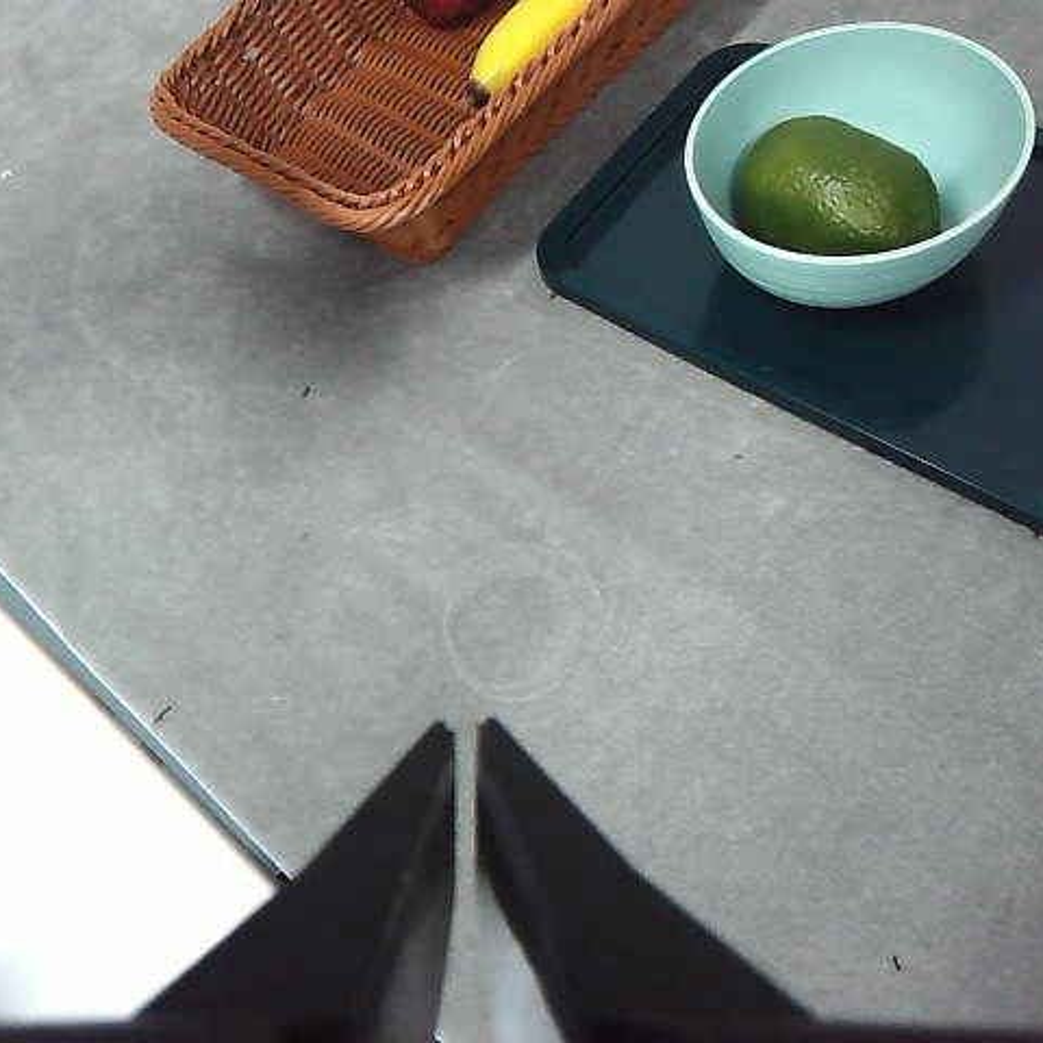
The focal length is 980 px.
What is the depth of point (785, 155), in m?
0.373
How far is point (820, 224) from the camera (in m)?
0.363
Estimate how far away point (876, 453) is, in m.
0.366
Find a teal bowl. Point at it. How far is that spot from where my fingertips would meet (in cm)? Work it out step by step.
Where the fingertips would meet: pixel (468, 753), depth ≈ 12.3 cm
Teal bowl: pixel (828, 279), depth ≈ 34.9 cm
Forward = object depth − fingertip depth = 34.9 − 12.3 = 22.6 cm
Right of the fingertips ≈ 13.0 cm
Down from the fingertips ≈ -11.5 cm
Total distance = √(forward² + right² + down²) = √(22.6² + 13.0² + (-11.5)²) = 28.5 cm
